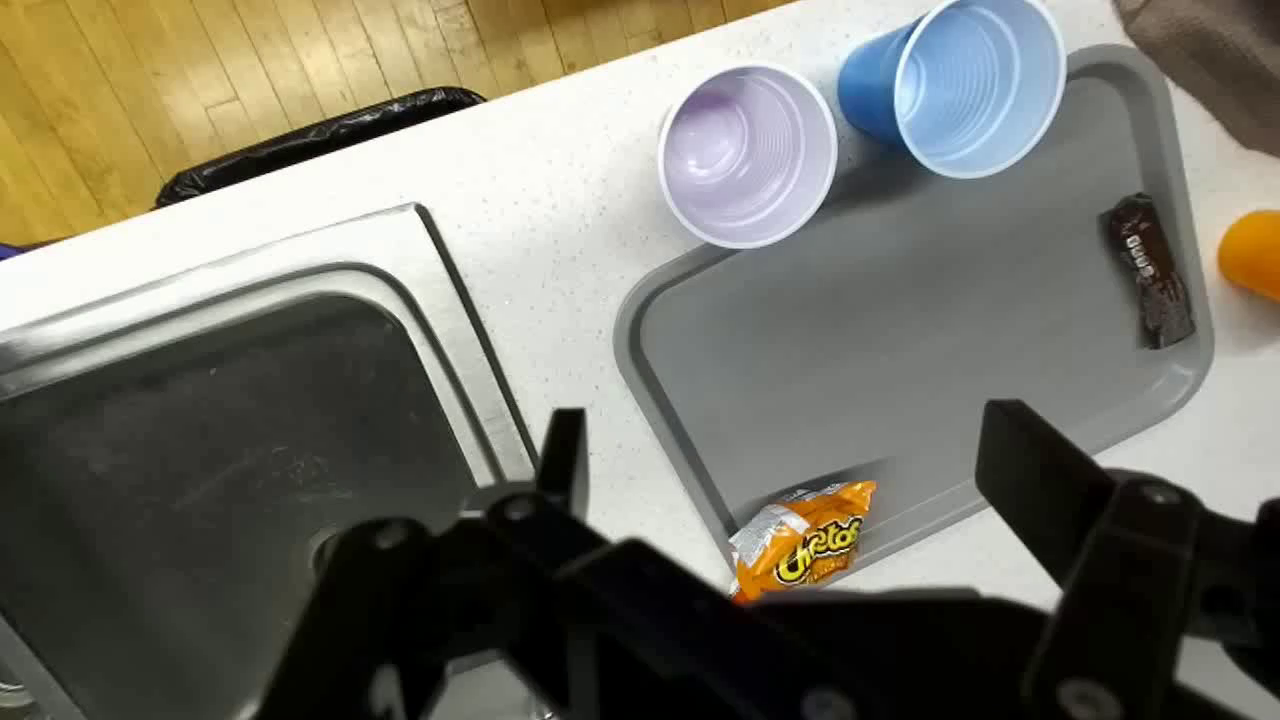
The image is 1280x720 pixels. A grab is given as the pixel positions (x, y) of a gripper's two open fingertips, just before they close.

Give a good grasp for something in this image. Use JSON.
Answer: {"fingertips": [[1114, 293], [1179, 257]]}

